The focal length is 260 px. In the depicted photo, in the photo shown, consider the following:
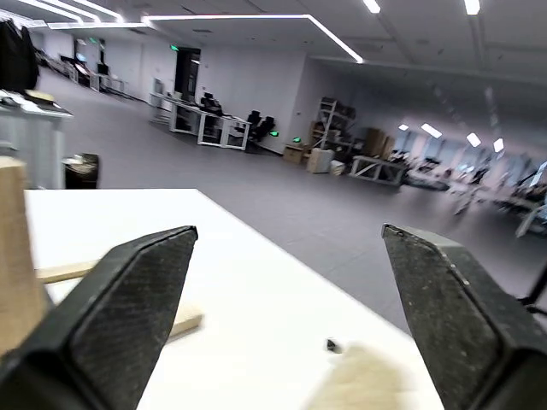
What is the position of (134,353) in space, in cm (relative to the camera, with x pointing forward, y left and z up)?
(6.5, 3.6, -3.4)

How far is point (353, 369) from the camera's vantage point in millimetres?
359

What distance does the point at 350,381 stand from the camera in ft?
1.12

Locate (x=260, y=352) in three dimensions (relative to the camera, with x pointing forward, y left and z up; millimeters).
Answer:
(354, 26, -184)

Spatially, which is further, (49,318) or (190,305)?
(190,305)

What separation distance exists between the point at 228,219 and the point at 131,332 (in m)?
0.66

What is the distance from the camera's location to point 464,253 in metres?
0.07

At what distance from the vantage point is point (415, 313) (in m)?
0.08

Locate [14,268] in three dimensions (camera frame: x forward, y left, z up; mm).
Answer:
(151, 156, -30)

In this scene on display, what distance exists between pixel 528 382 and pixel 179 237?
9.1 centimetres

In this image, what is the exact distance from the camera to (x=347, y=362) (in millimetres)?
368

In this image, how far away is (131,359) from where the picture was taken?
63 mm

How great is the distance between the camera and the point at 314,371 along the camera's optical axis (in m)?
0.34

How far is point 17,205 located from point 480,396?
0.22 meters

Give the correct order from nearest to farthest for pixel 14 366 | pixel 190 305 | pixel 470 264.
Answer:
pixel 14 366, pixel 470 264, pixel 190 305

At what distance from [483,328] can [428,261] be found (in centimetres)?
2.2

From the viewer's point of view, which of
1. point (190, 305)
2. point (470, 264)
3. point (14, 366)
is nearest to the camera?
point (14, 366)

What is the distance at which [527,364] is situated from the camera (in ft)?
0.15

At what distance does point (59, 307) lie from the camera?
0.05 meters

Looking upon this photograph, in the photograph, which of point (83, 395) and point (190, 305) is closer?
point (83, 395)

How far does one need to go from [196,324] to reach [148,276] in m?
0.34
